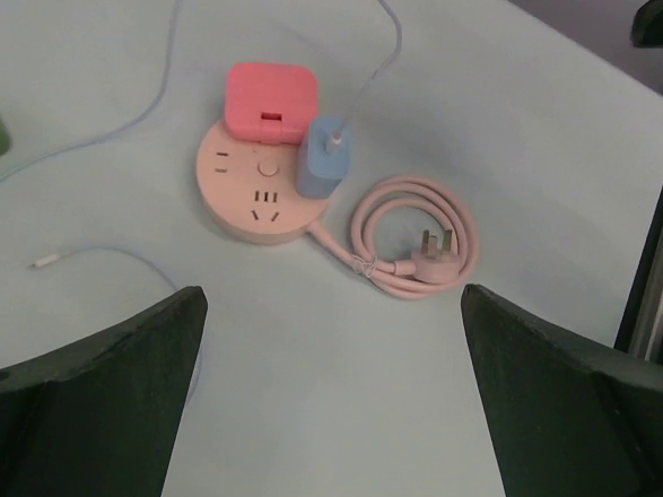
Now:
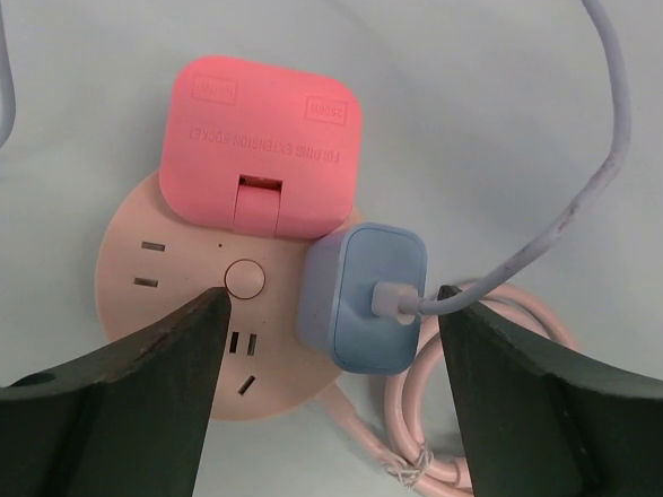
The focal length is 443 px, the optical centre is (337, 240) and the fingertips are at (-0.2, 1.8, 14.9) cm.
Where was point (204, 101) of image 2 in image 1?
[244, 80]
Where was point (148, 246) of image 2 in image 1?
[220, 154]
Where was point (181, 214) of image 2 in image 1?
[235, 133]
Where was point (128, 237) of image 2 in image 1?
[210, 150]
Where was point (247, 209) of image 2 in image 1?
[266, 129]
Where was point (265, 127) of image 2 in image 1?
[272, 89]
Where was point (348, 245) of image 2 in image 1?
[312, 125]
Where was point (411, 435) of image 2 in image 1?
[368, 251]
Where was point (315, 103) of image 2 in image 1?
[294, 77]
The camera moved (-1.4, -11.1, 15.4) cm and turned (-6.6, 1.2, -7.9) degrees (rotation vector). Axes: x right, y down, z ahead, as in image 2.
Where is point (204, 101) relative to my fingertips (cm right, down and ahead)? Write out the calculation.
Match in image 1: (244, 80)
Lens distortion: small
Without the rotation = (244, 80) rotated by (6.6, -1.2, 7.9) degrees = (257, 6)
Shift in y = 6 − 101 = -95 px
Pixels from centre = 6 − 240 = -234 px
Depth = (focal length × move down − pixels from centre × move ahead) / shift = (443 × (-11.1) − (-234) × 15.4) / (-95) = (-4917.3 − (-3603.6)) / (-95) = -1313.7 / (-95) = 13.8 cm
Right of the camera = (x − centre x) × depth / focal length = (204 − 337) × 13.8 / 443 = -4.1 cm
Down from the camera = (y − centre y) × depth / focal length = (101 − 240) × 13.8 / 443 = -4.3 cm
From the fingertips = (right, down, depth) − fingertips = (-4.1, -4.3, 13.8) − (-0.2, 1.8, 14.9) = (-3.9, -6.1, -1.1) cm
Between the fingers? no
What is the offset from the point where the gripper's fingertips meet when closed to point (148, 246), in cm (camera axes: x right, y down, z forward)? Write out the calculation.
Match in image 1: (220, 154)
Lens distortion: small
Without the rotation = (220, 154) rotated by (6.6, -1.2, 7.9) degrees = (223, 82)
Shift in y = 82 − 246 = -164 px
Pixels from centre = 82 − 240 = -158 px
Depth = (focal length × move down − pixels from centre × move ahead) / shift = (443 × (-11.1) − (-158) × 15.4) / (-164) = (-4917.3 − (-2433.2)) / (-164) = -2484.1 / (-164) = 15.1 cm
Right of the camera = (x − centre x) × depth / focal length = (148 − 337) × 15.1 / 443 = -6.4 cm
Down from the camera = (y − centre y) × depth / focal length = (246 − 240) × 15.1 / 443 = 0.2 cm
From the fingertips = (right, down, depth) − fingertips = (-6.4, 0.2, 15.1) − (-0.2, 1.8, 14.9) = (-6.2, -1.6, 0.2) cm
Between the fingers? no
